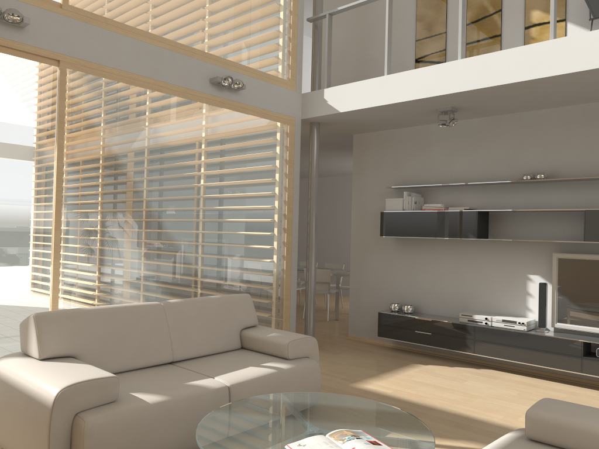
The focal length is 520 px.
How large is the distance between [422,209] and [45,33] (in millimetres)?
4072

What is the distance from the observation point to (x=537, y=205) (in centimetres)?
531

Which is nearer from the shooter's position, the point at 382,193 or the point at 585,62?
the point at 585,62

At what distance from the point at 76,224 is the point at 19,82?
1.12 m

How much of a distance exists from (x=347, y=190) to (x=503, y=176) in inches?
245

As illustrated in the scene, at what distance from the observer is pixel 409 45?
6.37m

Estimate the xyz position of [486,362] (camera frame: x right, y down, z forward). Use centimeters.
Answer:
(202, 149, 561)

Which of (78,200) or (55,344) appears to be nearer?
(55,344)

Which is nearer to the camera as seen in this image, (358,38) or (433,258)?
(433,258)

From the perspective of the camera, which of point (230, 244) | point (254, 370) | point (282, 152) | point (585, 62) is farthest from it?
point (282, 152)

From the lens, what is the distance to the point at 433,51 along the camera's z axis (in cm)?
614

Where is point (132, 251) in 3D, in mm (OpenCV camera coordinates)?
(-1435, 234, 4457)

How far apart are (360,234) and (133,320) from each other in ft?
12.5

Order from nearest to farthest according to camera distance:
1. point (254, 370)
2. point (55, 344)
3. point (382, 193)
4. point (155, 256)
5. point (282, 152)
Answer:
point (55, 344)
point (254, 370)
point (155, 256)
point (282, 152)
point (382, 193)

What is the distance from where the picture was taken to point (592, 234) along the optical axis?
470cm

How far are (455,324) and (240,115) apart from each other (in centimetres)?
317

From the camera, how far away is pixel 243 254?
5397mm

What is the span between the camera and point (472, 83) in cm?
467

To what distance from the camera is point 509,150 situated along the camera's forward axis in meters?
5.52

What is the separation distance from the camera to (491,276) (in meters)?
5.61

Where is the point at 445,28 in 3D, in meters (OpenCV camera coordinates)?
(1.70, -2.29, 6.05)

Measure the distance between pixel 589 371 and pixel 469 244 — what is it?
67.9 inches

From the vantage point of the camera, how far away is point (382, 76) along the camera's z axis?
531 cm
